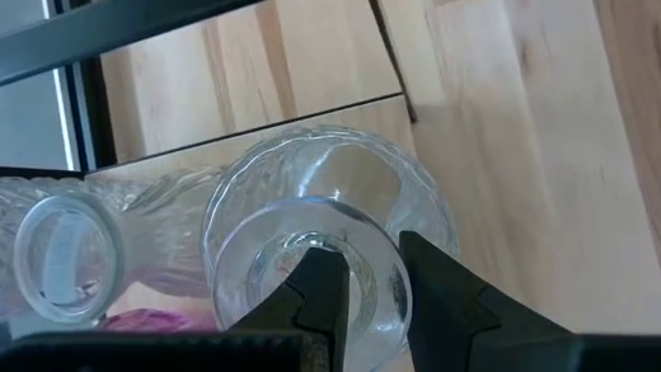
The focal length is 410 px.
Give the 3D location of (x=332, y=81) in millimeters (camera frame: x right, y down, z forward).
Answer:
(1, -65, 258)

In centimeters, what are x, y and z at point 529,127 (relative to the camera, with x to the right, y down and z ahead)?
(11.2, -3.3, 22.8)

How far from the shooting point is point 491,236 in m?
0.23

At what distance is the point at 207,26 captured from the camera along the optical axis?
0.28 metres

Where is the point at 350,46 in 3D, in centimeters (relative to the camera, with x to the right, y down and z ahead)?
(1.2, -8.7, 25.5)

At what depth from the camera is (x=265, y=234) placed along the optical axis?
10.5 centimetres

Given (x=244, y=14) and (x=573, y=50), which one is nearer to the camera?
(x=573, y=50)

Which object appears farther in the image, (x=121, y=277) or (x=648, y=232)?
(x=648, y=232)

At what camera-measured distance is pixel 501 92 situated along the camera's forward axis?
0.759 ft

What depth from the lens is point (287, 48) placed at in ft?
0.87

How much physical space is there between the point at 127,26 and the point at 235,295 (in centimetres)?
6.8

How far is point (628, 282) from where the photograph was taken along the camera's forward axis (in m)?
0.21

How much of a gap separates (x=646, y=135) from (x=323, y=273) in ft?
0.72

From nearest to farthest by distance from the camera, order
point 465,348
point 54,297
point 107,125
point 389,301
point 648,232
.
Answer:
point 465,348 < point 389,301 < point 54,297 < point 648,232 < point 107,125

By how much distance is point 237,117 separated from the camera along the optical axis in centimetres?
27.5

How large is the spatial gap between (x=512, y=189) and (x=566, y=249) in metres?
0.04

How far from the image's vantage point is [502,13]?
0.757 ft

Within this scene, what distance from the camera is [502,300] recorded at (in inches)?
2.69

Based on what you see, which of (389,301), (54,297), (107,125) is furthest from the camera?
(107,125)

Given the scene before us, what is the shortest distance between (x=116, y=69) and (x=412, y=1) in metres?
0.21

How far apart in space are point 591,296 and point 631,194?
2.31 inches

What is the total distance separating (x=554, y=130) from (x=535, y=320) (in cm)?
19.4

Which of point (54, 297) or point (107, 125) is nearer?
point (54, 297)
